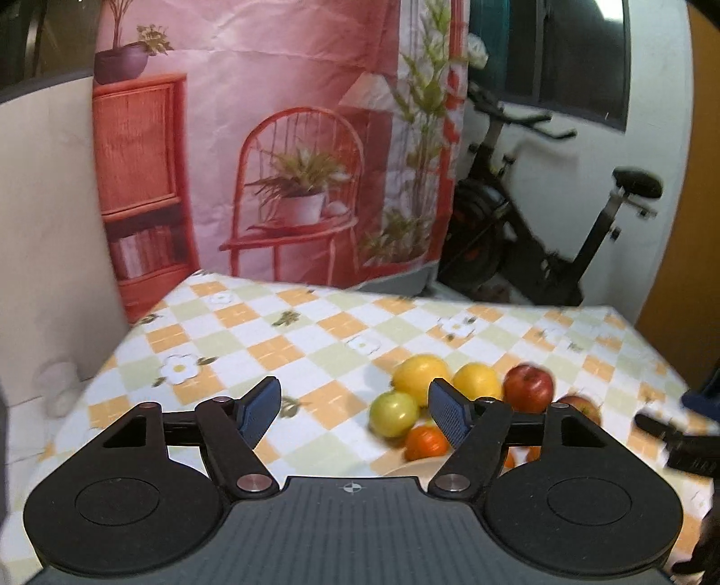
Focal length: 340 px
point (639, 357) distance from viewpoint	43.1 centimeters
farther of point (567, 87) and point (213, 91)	Point (567, 87)
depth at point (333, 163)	90.2 centimeters
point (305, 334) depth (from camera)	45.6 centimeters
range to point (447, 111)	108.8 centimeters
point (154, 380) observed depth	34.2 centimeters
